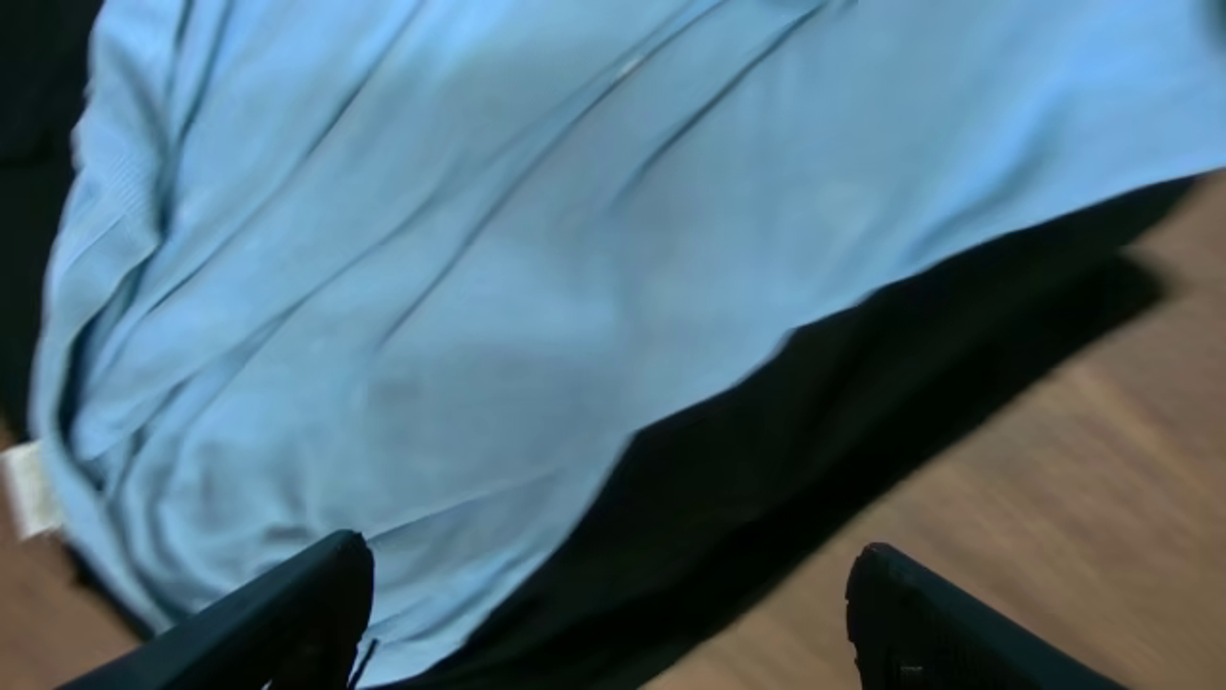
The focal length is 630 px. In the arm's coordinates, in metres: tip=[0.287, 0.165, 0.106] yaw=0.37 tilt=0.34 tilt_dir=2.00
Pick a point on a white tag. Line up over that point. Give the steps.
White tag: pixel (31, 497)
Spot straight below the gripper: (619, 418)
Gap right in the picture: about -0.193 m
Gap up in the picture: about -0.031 m
Picture right, in the arm's axes = (cos(yaw), sin(yaw)) = (cos(0.37), sin(0.37)) = (0.932, 0.362)
Picture up, in the arm's axes = (-sin(yaw), cos(yaw)) = (-0.362, 0.932)
Move = gap right * picture right + gap up * picture up = -0.193 * (0.932, 0.362) + (-0.031) * (-0.362, 0.932) = (-0.169, -0.099) m
Goal = tip + move = (0.287, 0.165) + (-0.169, -0.099) = (0.118, 0.066) m
Length of the move = sqrt((-0.169)^2 + (-0.099)^2) = 0.196 m
Lined up already (within 0.02 m)? 0.196 >= 0.02, so no
